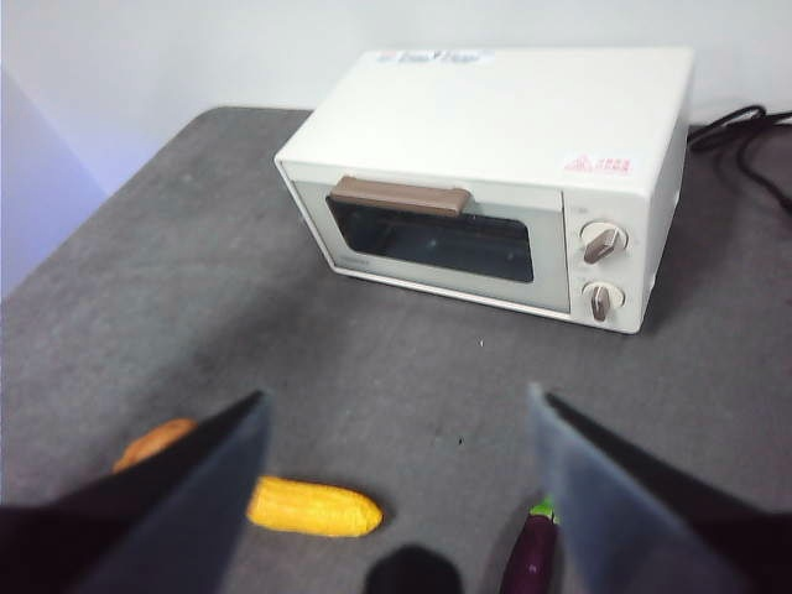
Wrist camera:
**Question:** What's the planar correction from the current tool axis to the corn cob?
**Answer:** 3.2 inches left, then 11.0 inches down

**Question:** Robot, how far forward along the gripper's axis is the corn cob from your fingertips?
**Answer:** about 11.2 inches

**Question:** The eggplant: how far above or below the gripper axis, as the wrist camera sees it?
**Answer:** 10.7 inches down

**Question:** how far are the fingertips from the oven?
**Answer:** about 14.4 inches

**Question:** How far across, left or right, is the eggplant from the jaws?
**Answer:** 3.9 inches right

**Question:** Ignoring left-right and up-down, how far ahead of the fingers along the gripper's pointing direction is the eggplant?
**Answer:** about 9.0 inches

